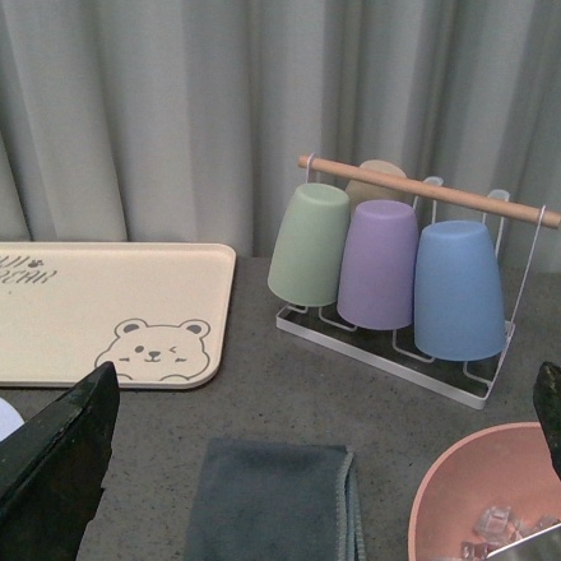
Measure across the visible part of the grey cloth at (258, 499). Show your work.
Physical size ≈ 12.2 cm
Endpoints: (194, 499), (358, 499)
Apparent size = 358 − 194 = 164 px
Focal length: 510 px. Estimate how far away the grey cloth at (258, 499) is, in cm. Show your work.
Distance = focal length × physical size ÷ apparent size = 510 × 12.2 ÷ 164 = 37.9 cm
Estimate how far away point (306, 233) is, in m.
0.48
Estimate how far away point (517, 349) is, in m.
0.54
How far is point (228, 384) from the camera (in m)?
0.49
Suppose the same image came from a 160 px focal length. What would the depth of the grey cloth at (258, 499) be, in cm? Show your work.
Distance = focal length × physical size ÷ apparent size = 160 × 12.2 ÷ 164 = 11.9 cm
